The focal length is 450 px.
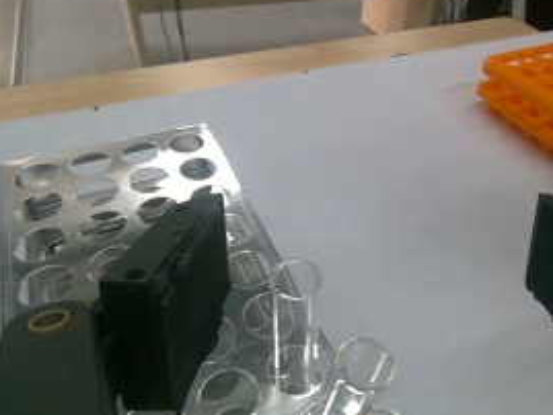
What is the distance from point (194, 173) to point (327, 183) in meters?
0.131

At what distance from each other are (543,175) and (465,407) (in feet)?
0.714

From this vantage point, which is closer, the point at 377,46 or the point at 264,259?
the point at 264,259

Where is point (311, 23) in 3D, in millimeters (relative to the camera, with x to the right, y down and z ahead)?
(182, -931, 2267)

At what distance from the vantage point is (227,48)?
2.067 metres

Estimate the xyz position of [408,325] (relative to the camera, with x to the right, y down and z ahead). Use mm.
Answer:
(74, 66, 242)

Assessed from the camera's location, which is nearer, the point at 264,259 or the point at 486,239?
the point at 264,259

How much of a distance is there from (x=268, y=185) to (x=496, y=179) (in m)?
0.179

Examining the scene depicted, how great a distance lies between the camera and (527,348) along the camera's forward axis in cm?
23.0

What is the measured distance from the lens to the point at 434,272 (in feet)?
0.886

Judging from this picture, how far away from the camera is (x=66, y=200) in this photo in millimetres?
212

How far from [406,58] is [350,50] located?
86mm

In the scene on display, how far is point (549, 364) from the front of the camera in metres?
0.222

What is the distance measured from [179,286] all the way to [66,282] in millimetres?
120

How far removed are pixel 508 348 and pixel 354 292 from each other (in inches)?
3.58

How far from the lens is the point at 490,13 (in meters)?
1.371

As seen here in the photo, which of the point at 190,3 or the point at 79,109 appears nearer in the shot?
the point at 79,109

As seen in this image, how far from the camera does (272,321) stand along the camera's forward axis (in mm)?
163

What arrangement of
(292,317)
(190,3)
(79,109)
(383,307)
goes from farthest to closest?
1. (190,3)
2. (79,109)
3. (383,307)
4. (292,317)

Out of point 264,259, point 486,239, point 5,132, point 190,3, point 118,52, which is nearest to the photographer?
point 264,259

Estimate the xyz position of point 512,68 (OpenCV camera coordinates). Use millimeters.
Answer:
(207, -122, 369)

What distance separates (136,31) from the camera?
5.049ft

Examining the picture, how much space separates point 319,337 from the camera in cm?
15.9
